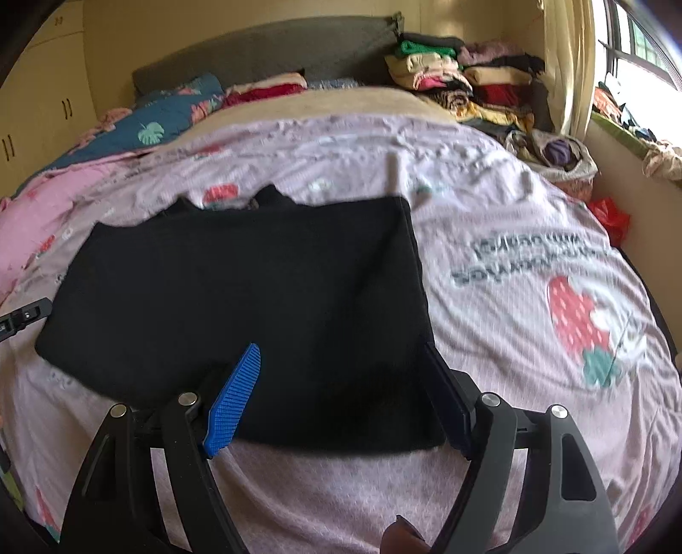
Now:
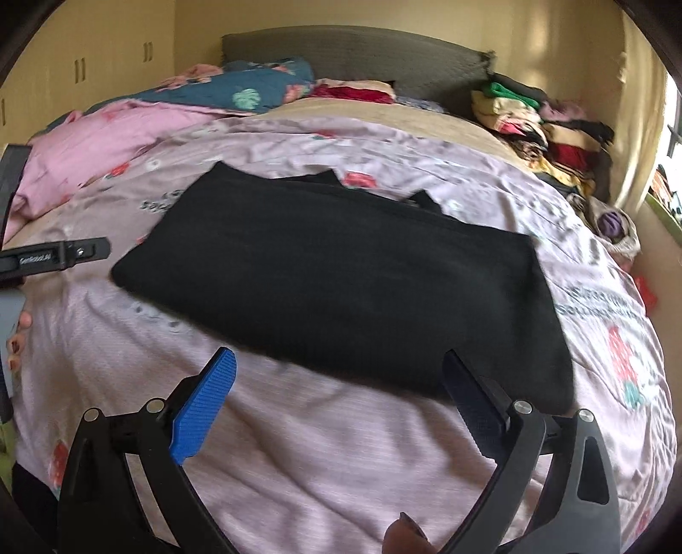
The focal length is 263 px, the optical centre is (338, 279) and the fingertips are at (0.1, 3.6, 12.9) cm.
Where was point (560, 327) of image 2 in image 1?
[425, 307]
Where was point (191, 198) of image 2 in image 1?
[77, 266]
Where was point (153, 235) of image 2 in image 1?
[54, 311]
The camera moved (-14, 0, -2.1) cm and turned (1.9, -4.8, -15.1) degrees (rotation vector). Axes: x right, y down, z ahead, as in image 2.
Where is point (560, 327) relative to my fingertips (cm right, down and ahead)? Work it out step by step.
Same point in image 1: (425, 307)
Lens distortion: too large to triangulate
Estimated depth ≈ 16.6 cm
Right of the camera ≈ 19.5 cm
Down from the camera ≈ 4.2 cm
From the fingertips = (right, down, depth) - fingertips = (19.5, 4.2, 16.6) - (0.1, 3.6, 12.9) = (19.4, 0.6, 3.7) cm
If I closed now, would that point be between the fingertips? no
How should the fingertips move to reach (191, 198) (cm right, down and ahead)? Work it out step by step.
Same point in image 1: (77, 266)
Lens distortion: too large to triangulate
Estimated depth ≈ 26.1 cm
Right of the camera ≈ -17.2 cm
Down from the camera ≈ -9.5 cm
From the fingertips = (right, down, depth) - fingertips = (-17.2, -9.5, 26.1) - (0.1, 3.6, 12.9) = (-17.3, -13.1, 13.2) cm
If I closed now, would that point be between the fingertips? no
